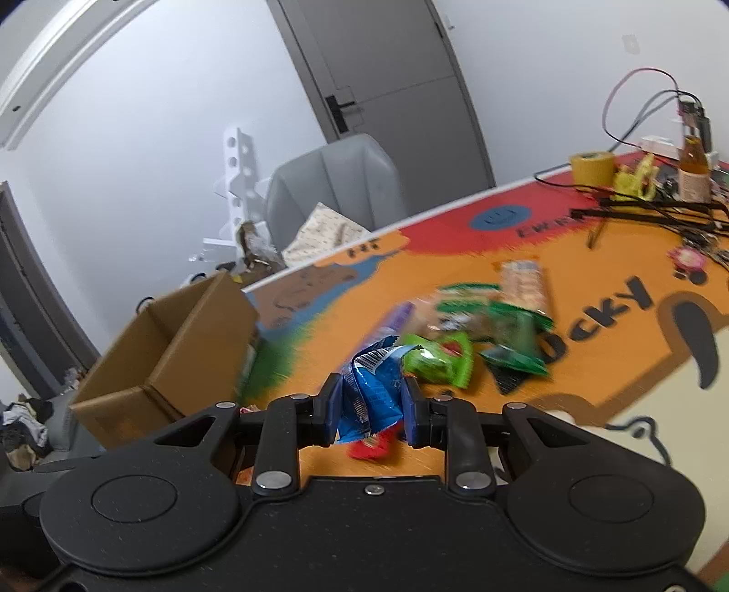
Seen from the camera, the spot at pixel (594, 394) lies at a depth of 18.7 centimetres.
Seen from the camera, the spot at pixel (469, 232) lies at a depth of 46.3 centimetres.
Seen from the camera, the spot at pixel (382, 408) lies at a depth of 13.4 centimetres.
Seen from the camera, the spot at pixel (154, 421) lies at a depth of 22.1 centimetres.
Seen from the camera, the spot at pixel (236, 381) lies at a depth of 31.3 centimetres.
